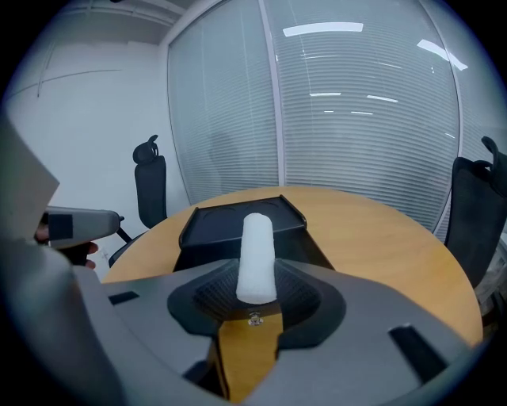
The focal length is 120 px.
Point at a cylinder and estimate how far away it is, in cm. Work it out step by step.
Position in the image: (256, 258)
Opposite edges: (239, 258), (274, 258)
Apparent span = 274 - 239 = 35 px
True span: about 3.3 cm
Distance from the camera = focal length * true span / apparent span = 120 * 3.3 / 35 = 11.3 cm
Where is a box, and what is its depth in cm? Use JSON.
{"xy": [238, 225], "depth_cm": 22.6}
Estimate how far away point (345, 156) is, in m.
0.469
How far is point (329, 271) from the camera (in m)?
0.070
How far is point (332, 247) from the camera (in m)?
0.230
